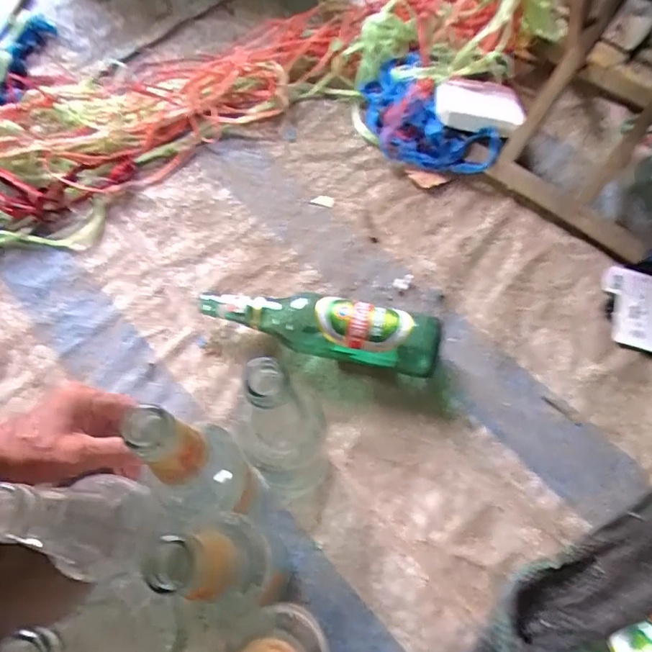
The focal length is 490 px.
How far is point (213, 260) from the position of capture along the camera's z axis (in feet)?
2.029

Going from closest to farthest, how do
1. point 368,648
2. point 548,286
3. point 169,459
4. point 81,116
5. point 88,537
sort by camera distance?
1. point 169,459
2. point 88,537
3. point 368,648
4. point 548,286
5. point 81,116

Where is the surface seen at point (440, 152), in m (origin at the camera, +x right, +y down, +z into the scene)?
(0.161, -0.243, 0.684)

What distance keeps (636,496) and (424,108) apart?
541 millimetres

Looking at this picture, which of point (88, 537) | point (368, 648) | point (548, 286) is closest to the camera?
point (88, 537)

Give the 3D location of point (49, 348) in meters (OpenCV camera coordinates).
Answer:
(-0.327, 0.027, 0.576)

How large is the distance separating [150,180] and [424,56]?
44.6 cm

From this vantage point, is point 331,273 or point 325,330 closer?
point 325,330

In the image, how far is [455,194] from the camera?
2.204 ft

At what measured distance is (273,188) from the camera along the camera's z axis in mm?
682

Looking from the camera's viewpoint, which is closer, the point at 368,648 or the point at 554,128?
the point at 368,648

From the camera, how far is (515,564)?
0.456 m

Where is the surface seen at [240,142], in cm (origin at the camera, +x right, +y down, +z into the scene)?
(-12.8, -27.3, 72.3)

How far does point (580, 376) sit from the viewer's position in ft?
1.817

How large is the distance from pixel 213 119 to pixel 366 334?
0.446m

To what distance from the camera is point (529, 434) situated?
0.522 meters

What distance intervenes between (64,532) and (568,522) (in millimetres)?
444

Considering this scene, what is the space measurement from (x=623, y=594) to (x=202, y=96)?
0.805 metres

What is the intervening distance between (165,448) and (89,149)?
60.7 centimetres

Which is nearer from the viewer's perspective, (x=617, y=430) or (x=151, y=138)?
(x=617, y=430)

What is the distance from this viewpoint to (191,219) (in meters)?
0.657

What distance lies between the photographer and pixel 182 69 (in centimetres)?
77.8

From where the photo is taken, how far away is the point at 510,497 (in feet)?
1.611
